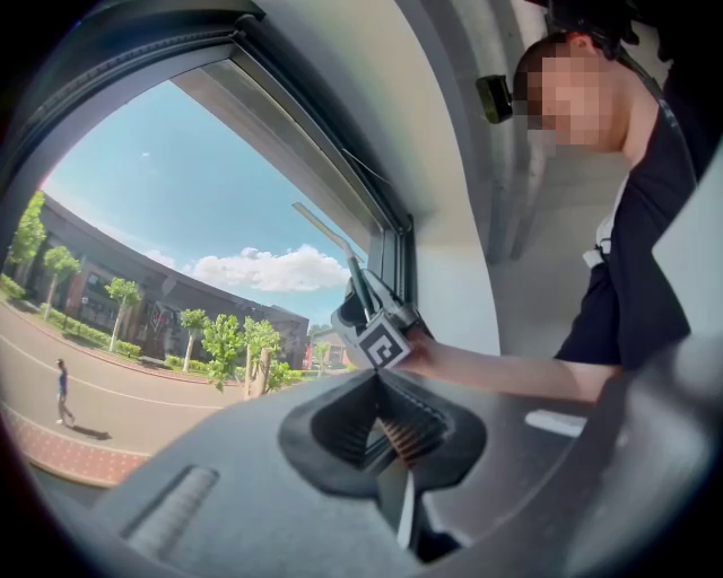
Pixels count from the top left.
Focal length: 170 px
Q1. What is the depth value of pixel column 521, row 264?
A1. approximately 120.6 cm

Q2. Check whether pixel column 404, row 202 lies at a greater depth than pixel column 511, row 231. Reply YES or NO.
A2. NO

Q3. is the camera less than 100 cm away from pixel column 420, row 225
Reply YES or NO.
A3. YES

